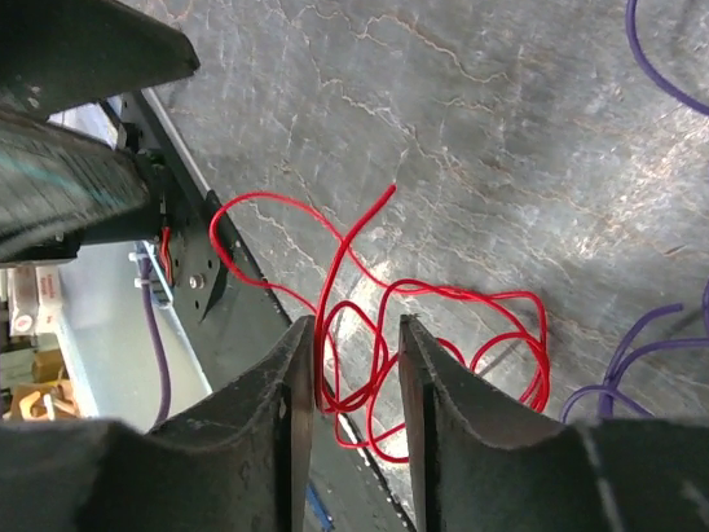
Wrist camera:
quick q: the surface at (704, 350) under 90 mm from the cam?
No
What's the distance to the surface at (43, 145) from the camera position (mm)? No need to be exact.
Around 104 mm
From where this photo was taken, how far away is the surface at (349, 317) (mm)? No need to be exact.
Around 236 mm
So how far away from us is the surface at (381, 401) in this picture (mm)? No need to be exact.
Around 226 mm
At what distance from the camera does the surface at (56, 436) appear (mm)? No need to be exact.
Around 34 mm
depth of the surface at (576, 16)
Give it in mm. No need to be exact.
Around 139 mm
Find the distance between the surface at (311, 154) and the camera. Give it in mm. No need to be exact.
Around 243 mm
